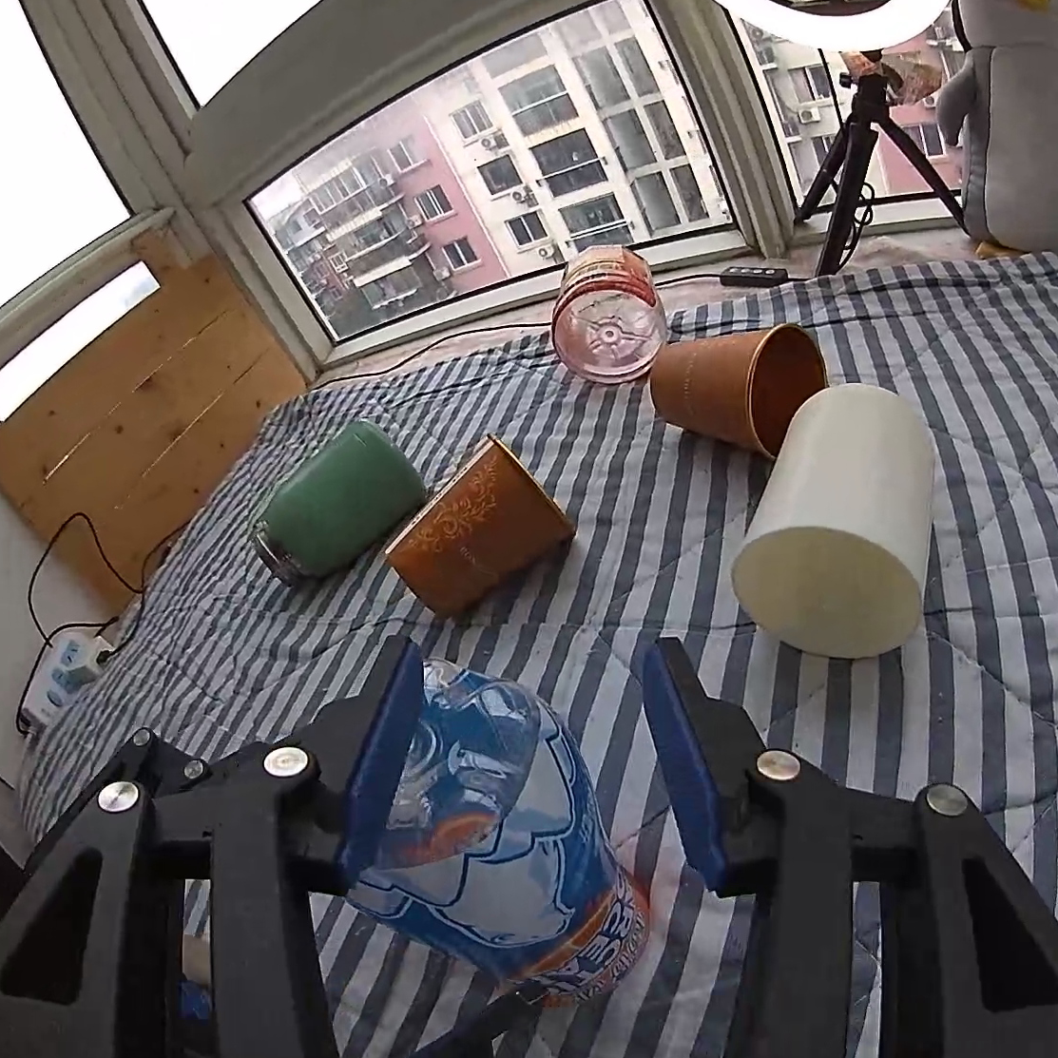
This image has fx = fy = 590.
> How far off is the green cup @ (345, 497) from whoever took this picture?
~15.3 inches.
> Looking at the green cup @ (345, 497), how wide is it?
~3.0 inches.
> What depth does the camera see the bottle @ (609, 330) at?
~16.4 inches.
